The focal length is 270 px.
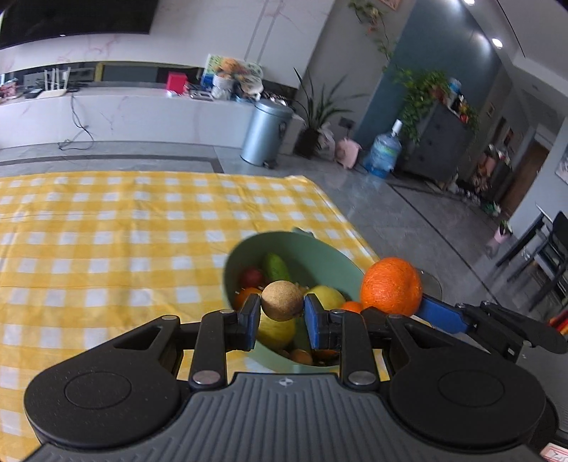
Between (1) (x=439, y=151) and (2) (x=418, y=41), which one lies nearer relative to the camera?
(2) (x=418, y=41)

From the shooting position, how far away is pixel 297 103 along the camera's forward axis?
78.09 inches

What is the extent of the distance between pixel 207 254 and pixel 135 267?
0.114 m

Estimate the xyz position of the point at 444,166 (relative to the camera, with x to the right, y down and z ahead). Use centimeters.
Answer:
(205.7, -90.7, 287.2)

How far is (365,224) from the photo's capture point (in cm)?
155.7

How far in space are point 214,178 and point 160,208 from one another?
0.169m

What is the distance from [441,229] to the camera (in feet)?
6.687

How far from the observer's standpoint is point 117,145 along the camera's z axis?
4.360 feet

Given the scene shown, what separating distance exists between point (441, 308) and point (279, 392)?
15.5 cm

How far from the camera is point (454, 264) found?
5.331ft

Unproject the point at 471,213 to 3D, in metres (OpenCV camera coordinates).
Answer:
(2.607, -0.331, 3.023)

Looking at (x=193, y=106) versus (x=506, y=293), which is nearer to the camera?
(x=193, y=106)

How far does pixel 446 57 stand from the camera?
2003mm

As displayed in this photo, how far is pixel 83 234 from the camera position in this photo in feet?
1.076

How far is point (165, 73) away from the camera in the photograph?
1433 mm

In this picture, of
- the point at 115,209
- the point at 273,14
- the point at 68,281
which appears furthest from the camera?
the point at 273,14

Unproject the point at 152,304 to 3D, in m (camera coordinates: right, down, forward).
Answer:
(-0.167, 0.084, 0.297)

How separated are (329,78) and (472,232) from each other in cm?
215.6

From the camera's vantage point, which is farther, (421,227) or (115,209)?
(421,227)

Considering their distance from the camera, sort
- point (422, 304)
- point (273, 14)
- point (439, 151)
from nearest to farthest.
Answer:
point (422, 304)
point (273, 14)
point (439, 151)

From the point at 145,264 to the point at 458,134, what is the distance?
3435 mm

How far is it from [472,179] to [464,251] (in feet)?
9.338

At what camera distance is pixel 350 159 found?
2.180 m
